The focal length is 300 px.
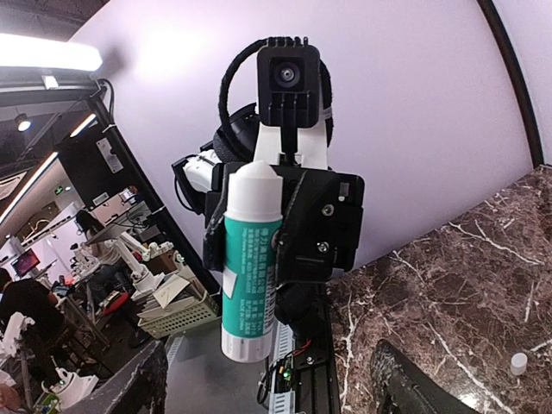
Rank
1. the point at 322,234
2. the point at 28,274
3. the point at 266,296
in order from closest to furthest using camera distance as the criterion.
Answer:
the point at 266,296 → the point at 322,234 → the point at 28,274

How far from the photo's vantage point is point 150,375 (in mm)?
77

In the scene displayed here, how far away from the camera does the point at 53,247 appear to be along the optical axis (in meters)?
2.96

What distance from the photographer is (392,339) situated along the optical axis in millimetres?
452

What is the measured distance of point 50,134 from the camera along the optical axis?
3349 millimetres

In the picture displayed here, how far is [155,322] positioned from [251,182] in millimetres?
887

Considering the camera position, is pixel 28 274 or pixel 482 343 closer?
pixel 482 343

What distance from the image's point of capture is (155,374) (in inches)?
3.21

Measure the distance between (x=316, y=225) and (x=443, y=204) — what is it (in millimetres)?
663

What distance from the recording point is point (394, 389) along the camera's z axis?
7.2cm

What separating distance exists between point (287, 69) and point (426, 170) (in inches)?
24.48

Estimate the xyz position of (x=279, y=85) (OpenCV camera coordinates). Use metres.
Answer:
(0.006, -0.070, 0.161)

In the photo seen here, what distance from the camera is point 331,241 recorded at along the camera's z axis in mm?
172

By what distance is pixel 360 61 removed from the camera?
0.59 m

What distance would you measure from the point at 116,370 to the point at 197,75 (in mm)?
2726

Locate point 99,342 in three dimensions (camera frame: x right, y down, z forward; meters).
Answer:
(-1.936, 1.555, 2.784)

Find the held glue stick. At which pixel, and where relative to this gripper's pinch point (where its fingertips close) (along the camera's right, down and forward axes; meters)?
(250, 267), offset (-0.007, -0.029, 0.017)

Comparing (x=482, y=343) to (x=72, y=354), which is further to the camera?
(x=72, y=354)
